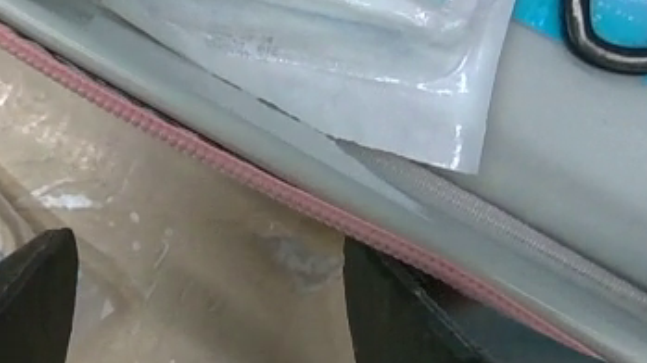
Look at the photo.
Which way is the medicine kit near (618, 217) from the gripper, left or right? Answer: Right.
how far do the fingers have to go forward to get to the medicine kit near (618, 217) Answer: 0.8 in.
